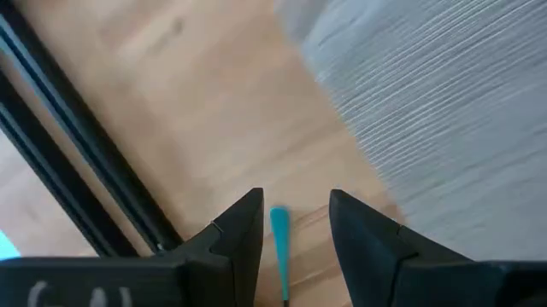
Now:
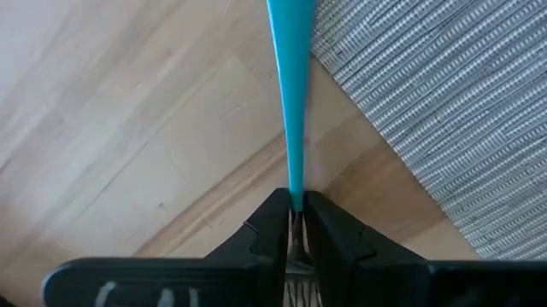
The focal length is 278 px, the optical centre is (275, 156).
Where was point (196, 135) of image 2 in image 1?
[316, 187]
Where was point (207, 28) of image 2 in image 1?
[332, 151]
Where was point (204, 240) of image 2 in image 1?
[306, 231]
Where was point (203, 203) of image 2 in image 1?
[311, 215]
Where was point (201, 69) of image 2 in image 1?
[325, 164]
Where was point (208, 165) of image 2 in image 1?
[317, 199]
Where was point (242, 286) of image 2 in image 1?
on the gripper
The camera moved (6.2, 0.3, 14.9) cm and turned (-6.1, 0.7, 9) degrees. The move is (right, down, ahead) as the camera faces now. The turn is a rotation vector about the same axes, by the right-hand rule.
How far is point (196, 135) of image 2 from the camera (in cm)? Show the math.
In image 1: (316, 187)
Lens distortion: small
Corrected for the turn = (316, 187) rotated by (6.1, -0.7, -9) degrees = (314, 151)
Disparity in x = 314 - 196 = 118 px
Pixels from centre = 314 - 275 = 39 px
Depth = (focal length × move right - pixels from centre × move ahead) / disparity = (278 × 6.2 - 39 × 14.9) / 118 = (1723.6 - 581.1) / 118 = 1142.5 / 118 = 9.7 cm
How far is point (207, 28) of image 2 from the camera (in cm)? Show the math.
In image 1: (332, 151)
Lens distortion: small
Corrected for the turn = (332, 151) rotated by (6.1, -0.7, -9) degrees = (325, 113)
Disparity in x = 325 - 207 = 118 px
Pixels from centre = 325 - 275 = 50 px
Depth = (focal length × move right - pixels from centre × move ahead) / disparity = (278 × 6.2 - 50 × 14.9) / 118 = (1723.6 - 745) / 118 = 978.6 / 118 = 8.3 cm
